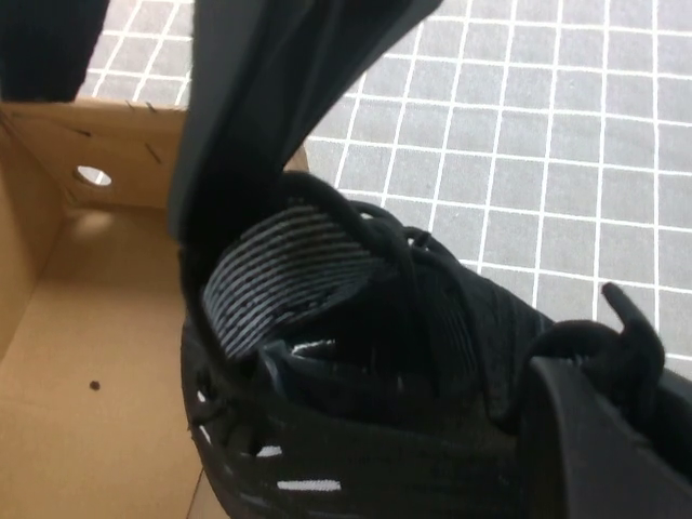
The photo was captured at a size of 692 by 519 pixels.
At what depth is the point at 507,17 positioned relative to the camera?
0.576m

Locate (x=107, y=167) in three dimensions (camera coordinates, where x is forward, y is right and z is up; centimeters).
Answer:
(47.2, -16.7, 7.7)

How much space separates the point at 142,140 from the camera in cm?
43.0

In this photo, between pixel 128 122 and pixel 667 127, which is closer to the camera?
pixel 128 122

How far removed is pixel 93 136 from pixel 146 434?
201mm

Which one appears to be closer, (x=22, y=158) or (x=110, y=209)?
(x=22, y=158)

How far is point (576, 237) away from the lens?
469 millimetres

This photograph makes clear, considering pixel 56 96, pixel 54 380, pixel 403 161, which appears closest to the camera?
pixel 56 96

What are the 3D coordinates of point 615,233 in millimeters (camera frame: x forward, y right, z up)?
(467, 194, 29)

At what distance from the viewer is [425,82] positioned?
55.2 centimetres

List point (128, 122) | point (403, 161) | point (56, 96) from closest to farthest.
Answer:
point (56, 96) → point (128, 122) → point (403, 161)

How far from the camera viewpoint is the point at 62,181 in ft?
1.655

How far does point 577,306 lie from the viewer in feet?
1.461

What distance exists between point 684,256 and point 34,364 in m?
0.460

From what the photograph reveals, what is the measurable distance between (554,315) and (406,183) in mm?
150

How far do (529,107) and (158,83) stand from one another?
322mm

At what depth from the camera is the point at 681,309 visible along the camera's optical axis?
43.6 cm

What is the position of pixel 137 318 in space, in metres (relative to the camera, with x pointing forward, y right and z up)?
(0.479, -0.148, -0.032)

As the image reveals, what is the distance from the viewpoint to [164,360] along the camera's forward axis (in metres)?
0.461

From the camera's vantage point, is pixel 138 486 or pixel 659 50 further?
pixel 659 50

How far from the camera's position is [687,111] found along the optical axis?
50.7cm

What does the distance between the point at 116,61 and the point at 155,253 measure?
0.220 meters

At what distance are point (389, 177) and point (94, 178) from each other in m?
0.231
